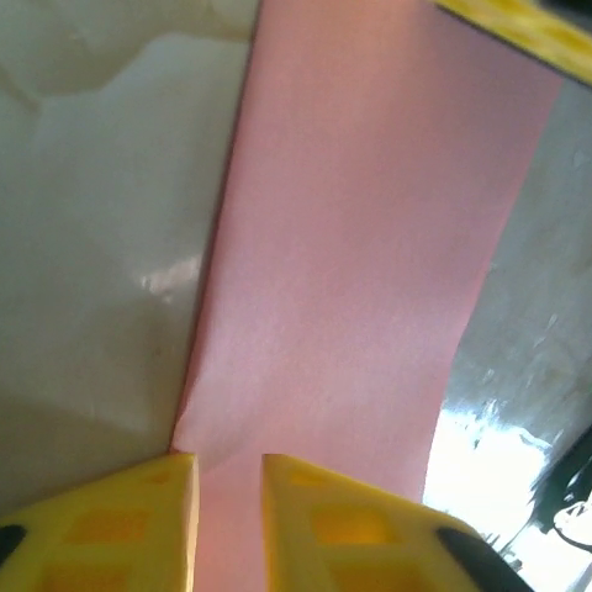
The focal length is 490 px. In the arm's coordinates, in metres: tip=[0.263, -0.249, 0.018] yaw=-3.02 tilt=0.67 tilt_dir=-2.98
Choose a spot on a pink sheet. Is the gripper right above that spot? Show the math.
Pink sheet: at (390, 126)
Where the gripper would land: (213, 462)
Gap right in the picture ≈ 0.040 m
Gap up in the picture ≈ 0.062 m
Picture right, in the arm's axes = (cos(yaw), sin(yaw)) = (cos(-3.02), sin(-3.02)) = (-0.993, -0.121)
Picture up, in the arm's axes = (-sin(yaw), cos(yaw)) = (0.121, -0.993)
Move = gap right × picture right + gap up × picture up = 0.040 × (-0.993, -0.121) + 0.062 × (0.121, -0.993) = (-0.032, -0.066) m
New position = tip + move = (0.263, -0.249) + (-0.032, -0.066) = (0.231, -0.315) m
Length of the move = √((-0.032)² + (-0.066)²) = 0.073 m
Lined up (within 0.02 m)? 0.073 ≥ 0.02, so no
